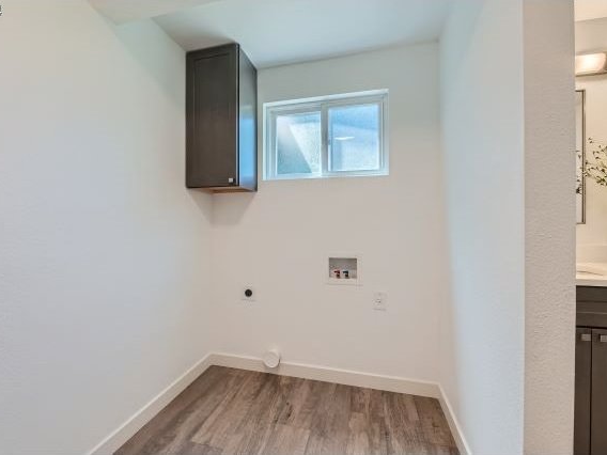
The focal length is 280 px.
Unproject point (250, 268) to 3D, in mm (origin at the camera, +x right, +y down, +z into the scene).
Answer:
(-445, 342, 2276)

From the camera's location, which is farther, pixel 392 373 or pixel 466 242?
pixel 392 373

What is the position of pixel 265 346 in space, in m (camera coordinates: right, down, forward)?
(-0.31, 0.97, 2.23)

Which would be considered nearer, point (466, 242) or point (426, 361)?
point (466, 242)

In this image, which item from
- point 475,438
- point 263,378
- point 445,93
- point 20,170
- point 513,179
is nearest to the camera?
point 513,179

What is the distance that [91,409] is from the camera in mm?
1311

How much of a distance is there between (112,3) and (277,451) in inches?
94.5

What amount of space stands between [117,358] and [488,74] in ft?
7.17

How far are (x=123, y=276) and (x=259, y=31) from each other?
1.76m

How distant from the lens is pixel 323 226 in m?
2.13

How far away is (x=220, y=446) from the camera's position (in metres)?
1.45

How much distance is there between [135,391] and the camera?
1.57 meters

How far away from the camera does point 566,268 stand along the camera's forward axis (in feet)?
2.64

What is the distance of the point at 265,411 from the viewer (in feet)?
5.70

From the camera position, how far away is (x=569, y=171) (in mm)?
800

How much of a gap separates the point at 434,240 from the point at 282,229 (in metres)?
1.11

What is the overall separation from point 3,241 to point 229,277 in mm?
1461

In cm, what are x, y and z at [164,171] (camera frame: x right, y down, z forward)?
(-95, -38, 183)

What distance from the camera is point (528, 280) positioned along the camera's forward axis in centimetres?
82

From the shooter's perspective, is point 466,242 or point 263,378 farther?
point 263,378

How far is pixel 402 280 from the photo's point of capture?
2000 mm

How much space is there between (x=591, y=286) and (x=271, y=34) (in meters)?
2.21

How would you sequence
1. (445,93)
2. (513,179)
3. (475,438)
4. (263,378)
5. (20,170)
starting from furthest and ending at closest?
1. (263,378)
2. (445,93)
3. (475,438)
4. (20,170)
5. (513,179)
